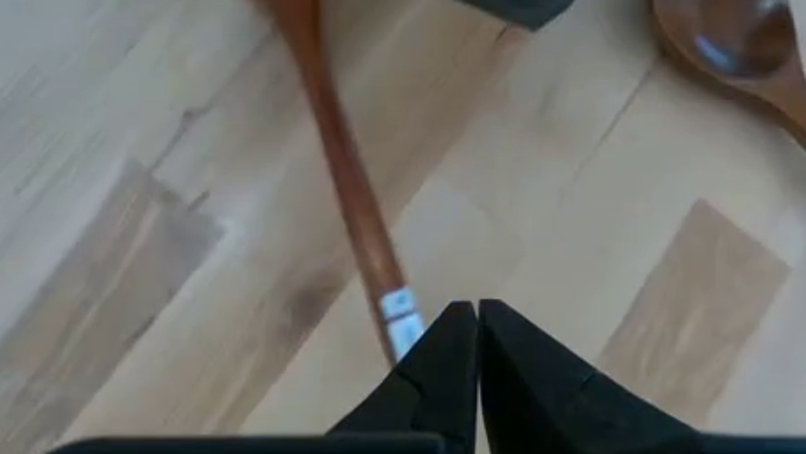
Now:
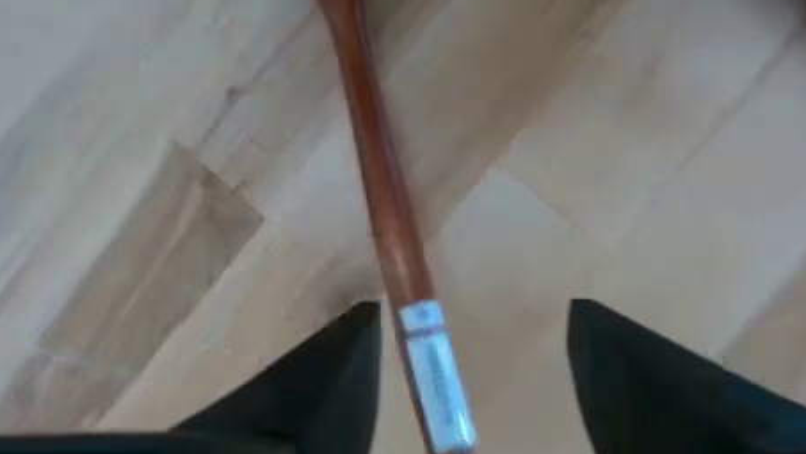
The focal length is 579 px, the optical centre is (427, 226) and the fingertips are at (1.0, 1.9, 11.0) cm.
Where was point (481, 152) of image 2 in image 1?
[423, 161]
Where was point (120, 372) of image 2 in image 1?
[75, 393]
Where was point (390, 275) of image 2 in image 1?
[366, 269]
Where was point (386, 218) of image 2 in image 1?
[359, 218]
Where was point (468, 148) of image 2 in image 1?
[410, 159]
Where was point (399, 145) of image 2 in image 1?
[358, 155]
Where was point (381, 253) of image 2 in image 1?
[357, 249]
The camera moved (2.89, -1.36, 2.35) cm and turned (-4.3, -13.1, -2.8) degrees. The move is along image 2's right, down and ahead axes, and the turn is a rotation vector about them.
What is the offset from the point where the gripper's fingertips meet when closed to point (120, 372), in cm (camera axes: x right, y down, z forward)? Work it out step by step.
In image 1: (75, 393)
Lens distortion: small
Without the rotation = (75, 393) rotated by (4.3, 13.1, 2.8) degrees = (235, 320)
Parallax in x = 235 - 120 = 115 px
Pixels from centre = 235 - 427 = -192 px
Depth = (focal length * move right - pixels from centre * move ahead) / parallax = (579 * 2.89 - (-192) * 2.35) / 115 = (1673.31 - (-451.2)) / 115 = 2124.51 / 115 = 18.5 cm
Right of the camera ~ -10.0 cm
Down from the camera ~ 4.7 cm
Offset = (right, down, depth) - fingertips = (-10.0, 4.7, 18.5) - (1.0, 1.9, 11.0) = (-11.0, 2.8, 7.5) cm
Between the fingers? no
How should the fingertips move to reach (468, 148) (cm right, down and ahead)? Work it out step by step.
In image 1: (410, 159)
Lens distortion: small
Without the rotation = (410, 159) rotated by (4.3, 13.1, 2.8) degrees = (549, 115)
Parallax in x = 549 - 468 = 81 px
Pixels from centre = 549 - 427 = 122 px
Depth = (focal length * move right - pixels from centre * move ahead) / parallax = (579 * 2.89 - 122 * 2.35) / 81 = (1673.31 - 286.7) / 81 = 1386.61 / 81 = 17.1 cm
Right of the camera = (x - centre x) * depth / focal length = (468 - 427) * 17.1 / 579 = 1.2 cm
Down from the camera = (y - centre y) * depth / focal length = (148 - 226) * 17.1 / 579 = -2.3 cm
Offset = (right, down, depth) - fingertips = (1.2, -2.3, 17.1) - (1.0, 1.9, 11.0) = (0.2, -4.2, 6.1) cm
Between the fingers? no
